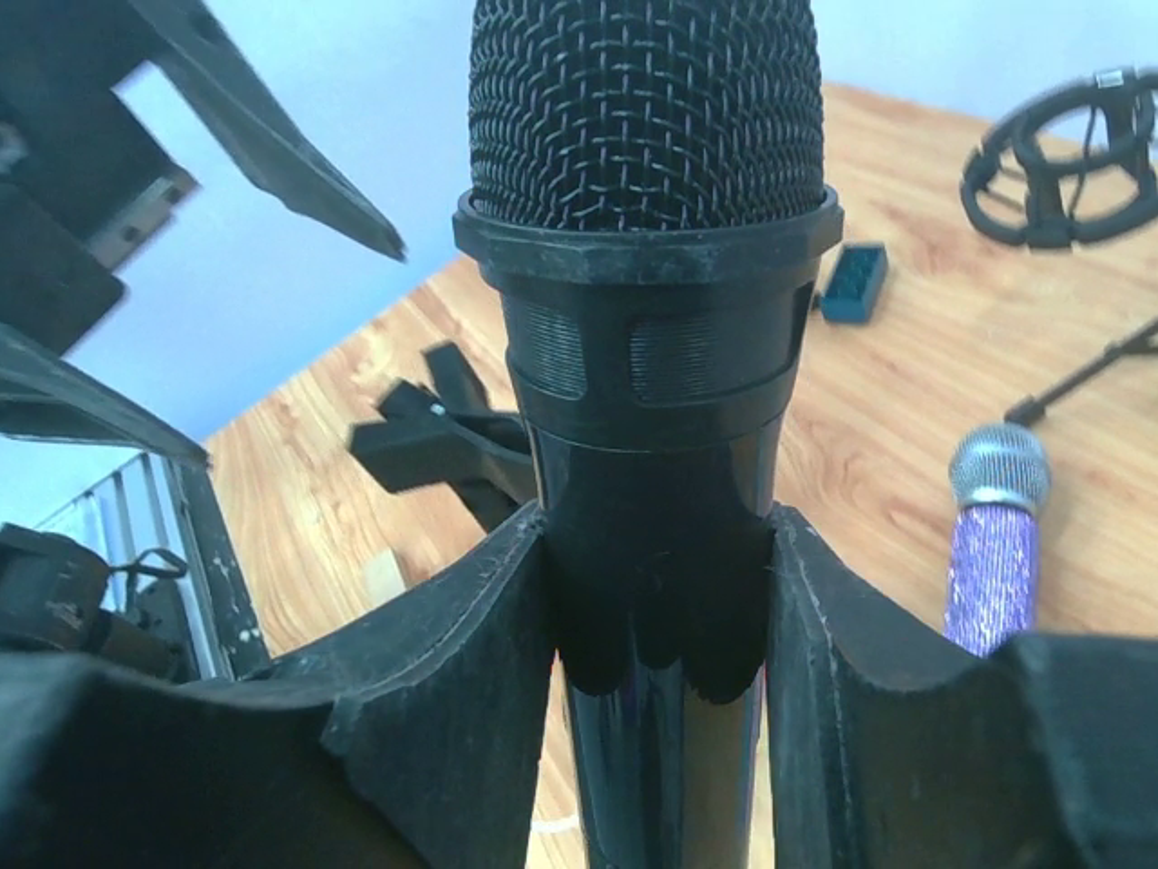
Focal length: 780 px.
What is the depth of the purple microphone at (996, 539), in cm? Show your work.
Real size ≈ 3.9 cm
Edges: (951, 538), (1036, 541)
Apparent size = √((1036 - 951)² + (541 - 538)²) = 85 px
Distance = focal length × real size / apparent size = 780 × 3.9 / 85 = 35.8 cm
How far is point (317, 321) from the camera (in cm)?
78.4
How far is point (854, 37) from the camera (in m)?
0.72
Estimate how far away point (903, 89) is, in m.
0.71
